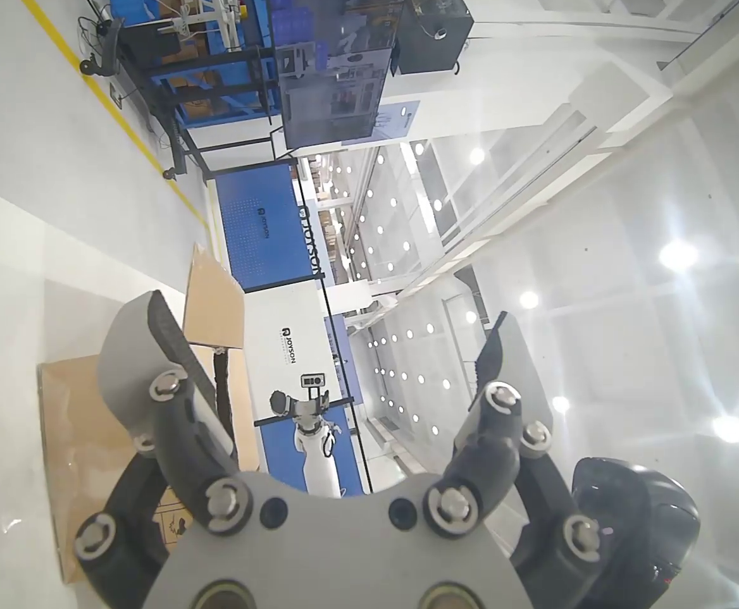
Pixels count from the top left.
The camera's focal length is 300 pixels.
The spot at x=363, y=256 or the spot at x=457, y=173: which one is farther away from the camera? spot at x=363, y=256
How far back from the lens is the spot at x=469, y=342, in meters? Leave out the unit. 6.18
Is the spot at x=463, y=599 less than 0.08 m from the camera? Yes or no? yes
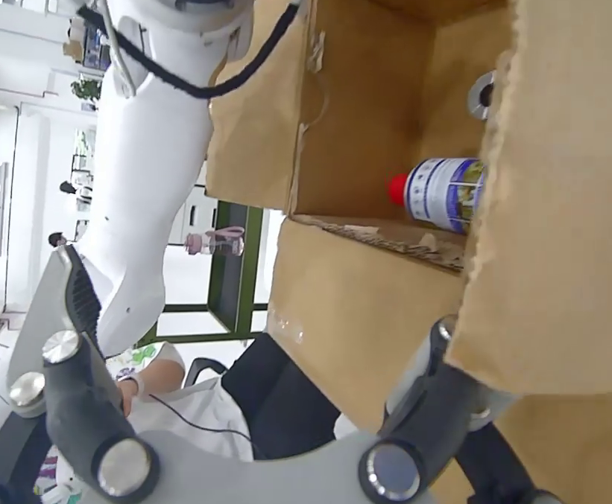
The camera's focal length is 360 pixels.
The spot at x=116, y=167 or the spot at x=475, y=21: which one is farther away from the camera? spot at x=475, y=21
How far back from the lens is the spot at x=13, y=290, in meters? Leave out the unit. 5.82
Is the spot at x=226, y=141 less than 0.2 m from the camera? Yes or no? no
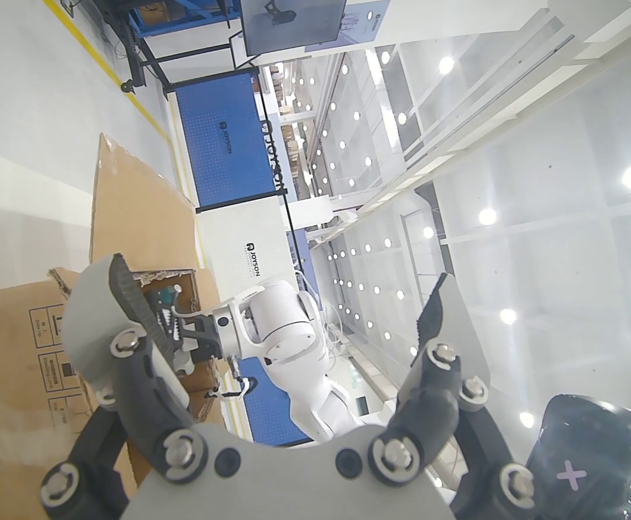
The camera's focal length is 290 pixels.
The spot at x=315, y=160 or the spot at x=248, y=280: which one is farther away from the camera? spot at x=315, y=160
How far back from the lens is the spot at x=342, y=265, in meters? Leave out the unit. 7.36
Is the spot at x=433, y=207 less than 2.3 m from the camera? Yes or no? no
